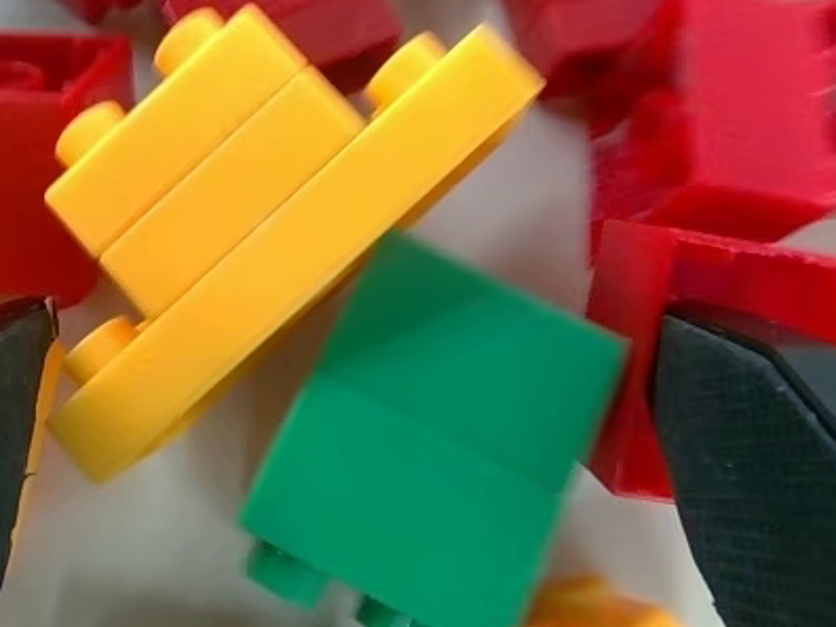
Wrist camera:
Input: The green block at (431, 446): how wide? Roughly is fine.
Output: 3 centimetres
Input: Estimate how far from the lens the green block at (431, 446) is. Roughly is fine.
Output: 9 centimetres
